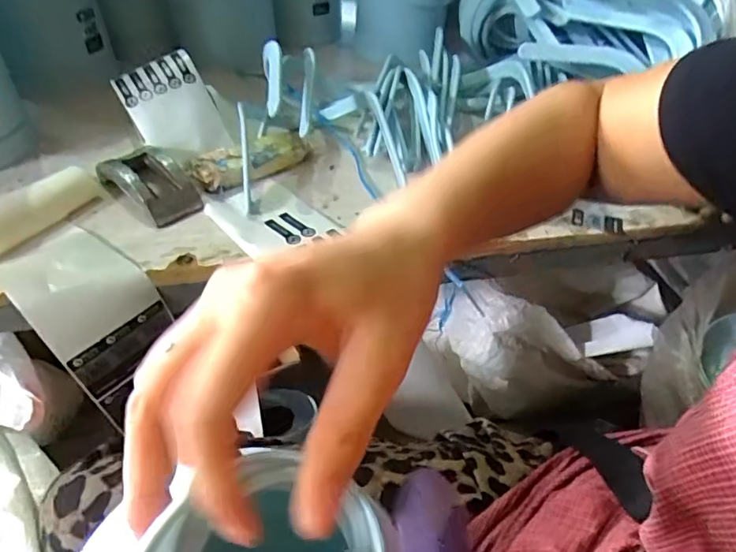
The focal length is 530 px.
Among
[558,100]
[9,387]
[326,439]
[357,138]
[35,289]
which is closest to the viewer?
[326,439]

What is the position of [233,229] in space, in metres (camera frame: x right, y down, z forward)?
(-0.141, -0.049, 0.558)

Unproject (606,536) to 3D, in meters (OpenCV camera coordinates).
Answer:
(0.158, 0.173, 0.354)

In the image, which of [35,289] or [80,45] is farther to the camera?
[80,45]

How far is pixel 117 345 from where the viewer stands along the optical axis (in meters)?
0.50

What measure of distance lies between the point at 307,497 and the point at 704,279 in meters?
0.67

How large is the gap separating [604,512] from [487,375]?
1.484ft

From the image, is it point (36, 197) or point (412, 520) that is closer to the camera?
point (412, 520)

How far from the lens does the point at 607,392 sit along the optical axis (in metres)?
0.89

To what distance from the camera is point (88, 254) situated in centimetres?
51.5

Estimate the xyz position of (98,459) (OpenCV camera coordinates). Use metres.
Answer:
(-0.211, 0.144, 0.418)

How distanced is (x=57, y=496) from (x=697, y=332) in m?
0.67

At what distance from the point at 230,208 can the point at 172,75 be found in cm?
20.1

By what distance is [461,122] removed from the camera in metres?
0.76

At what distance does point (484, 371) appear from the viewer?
802 mm

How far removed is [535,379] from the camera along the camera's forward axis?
2.670ft

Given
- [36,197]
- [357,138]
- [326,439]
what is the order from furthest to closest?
1. [357,138]
2. [36,197]
3. [326,439]

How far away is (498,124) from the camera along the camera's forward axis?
1.146 ft

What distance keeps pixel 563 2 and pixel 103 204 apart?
631 millimetres

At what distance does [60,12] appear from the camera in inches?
26.93

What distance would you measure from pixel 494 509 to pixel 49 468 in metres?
0.40

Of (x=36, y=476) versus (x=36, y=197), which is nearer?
(x=36, y=476)

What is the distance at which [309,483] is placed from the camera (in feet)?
0.56
